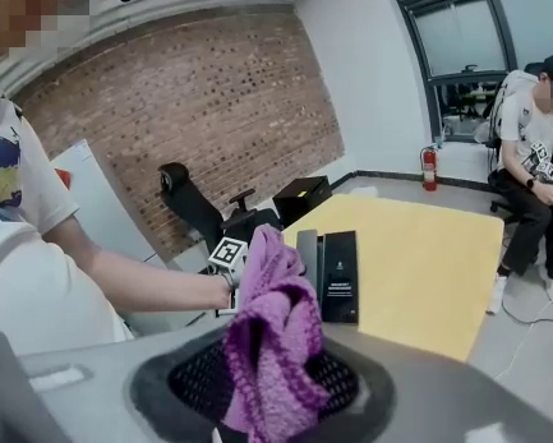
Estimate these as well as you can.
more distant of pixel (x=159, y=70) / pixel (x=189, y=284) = Pixel (x=159, y=70).
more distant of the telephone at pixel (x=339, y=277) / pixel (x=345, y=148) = Pixel (x=345, y=148).
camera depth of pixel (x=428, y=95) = 1.46 meters.
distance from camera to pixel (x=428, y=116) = 1.55 meters.
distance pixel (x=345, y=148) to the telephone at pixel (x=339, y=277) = 2.50 meters.
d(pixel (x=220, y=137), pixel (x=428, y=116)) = 2.08 meters.
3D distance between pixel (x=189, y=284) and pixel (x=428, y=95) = 2.45 meters.
